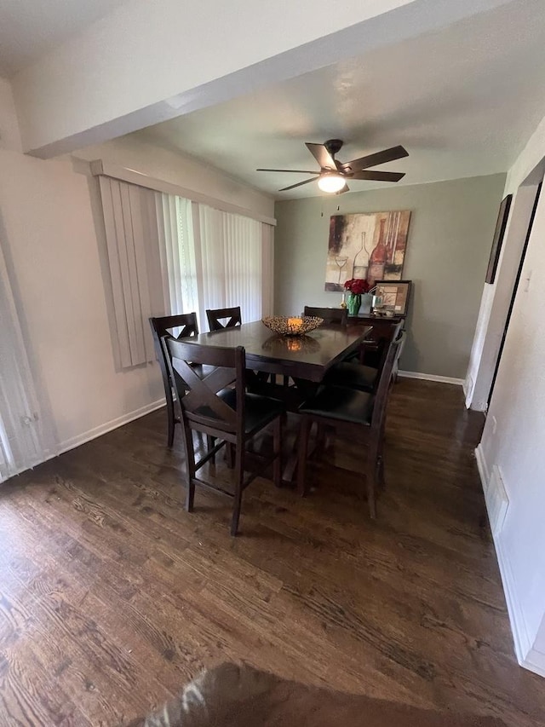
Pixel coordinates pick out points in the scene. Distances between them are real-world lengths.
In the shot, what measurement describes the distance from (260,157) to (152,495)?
3.07 m

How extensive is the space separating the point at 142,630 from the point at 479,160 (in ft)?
13.8

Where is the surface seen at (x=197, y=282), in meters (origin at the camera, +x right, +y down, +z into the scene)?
(-0.81, -0.88, 3.21)

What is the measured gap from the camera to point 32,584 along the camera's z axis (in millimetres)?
1306

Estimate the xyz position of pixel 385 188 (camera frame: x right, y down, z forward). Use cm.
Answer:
(139, -215, 363)

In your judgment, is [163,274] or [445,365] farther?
[445,365]

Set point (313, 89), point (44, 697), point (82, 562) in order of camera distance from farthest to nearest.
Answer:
1. point (313, 89)
2. point (82, 562)
3. point (44, 697)

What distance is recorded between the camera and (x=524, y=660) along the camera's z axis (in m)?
1.03

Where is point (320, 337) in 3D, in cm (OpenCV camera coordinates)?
(35, -19, 217)

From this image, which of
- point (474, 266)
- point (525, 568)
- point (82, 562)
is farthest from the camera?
point (474, 266)

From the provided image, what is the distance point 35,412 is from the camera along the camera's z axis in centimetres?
207

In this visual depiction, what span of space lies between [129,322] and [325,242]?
9.35 ft

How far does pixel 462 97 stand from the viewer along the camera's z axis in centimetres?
183

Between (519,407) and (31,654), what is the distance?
7.72 feet

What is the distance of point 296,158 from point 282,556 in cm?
328

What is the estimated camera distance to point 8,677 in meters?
1.01

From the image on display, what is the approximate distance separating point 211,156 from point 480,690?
384 cm

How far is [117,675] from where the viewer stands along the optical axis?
3.32 ft

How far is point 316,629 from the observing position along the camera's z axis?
3.75 feet

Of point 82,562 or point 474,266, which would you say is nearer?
point 82,562

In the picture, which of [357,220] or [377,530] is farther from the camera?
[357,220]

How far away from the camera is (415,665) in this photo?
1035 millimetres

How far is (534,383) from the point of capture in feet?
4.52
